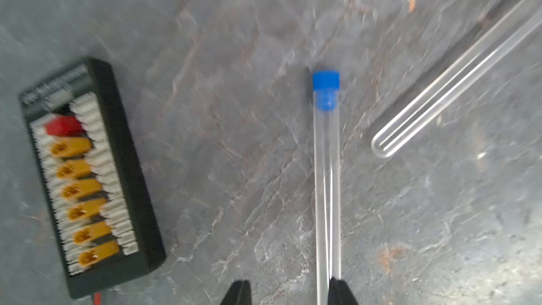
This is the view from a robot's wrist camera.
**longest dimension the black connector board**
I'd guess 140mm.

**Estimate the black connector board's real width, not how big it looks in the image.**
68mm, roughly.

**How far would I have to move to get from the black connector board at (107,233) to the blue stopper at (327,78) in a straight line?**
approx 170mm

